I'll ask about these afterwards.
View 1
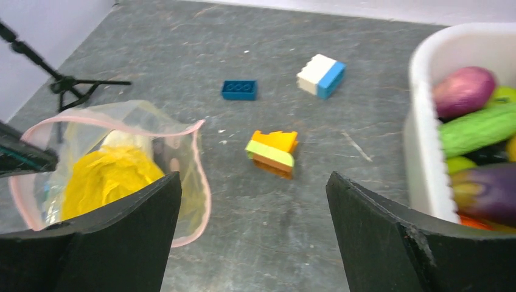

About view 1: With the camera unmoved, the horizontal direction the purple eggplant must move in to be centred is left.
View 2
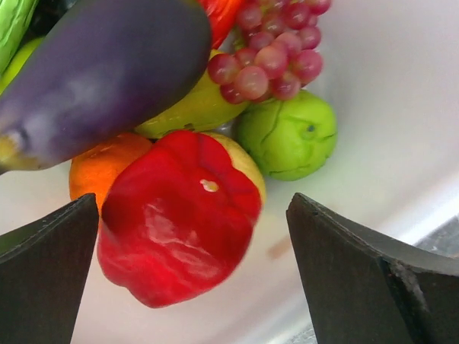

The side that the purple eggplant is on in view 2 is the left.
